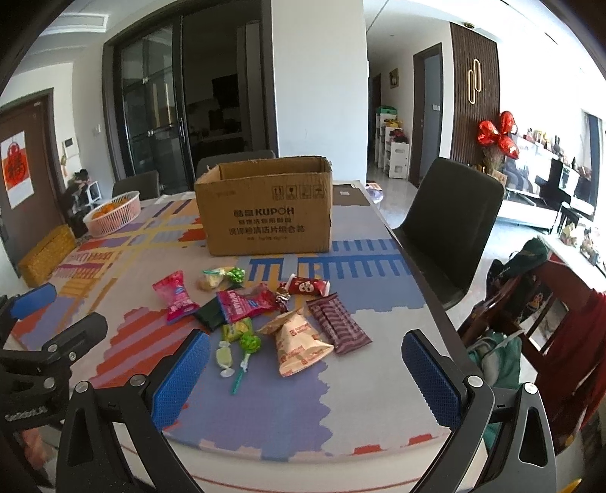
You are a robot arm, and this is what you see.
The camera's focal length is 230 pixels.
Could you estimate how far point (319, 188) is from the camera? Somewhere near 0.349 m.
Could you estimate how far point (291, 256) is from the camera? Somewhere near 0.424 m.
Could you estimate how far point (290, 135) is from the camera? Somewhere near 1.360 m.
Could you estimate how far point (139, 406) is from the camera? Somewhere near 0.047 m.
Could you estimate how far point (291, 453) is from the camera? Somewhere near 0.161 m.
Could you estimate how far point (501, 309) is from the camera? Somewhere near 0.377 m.
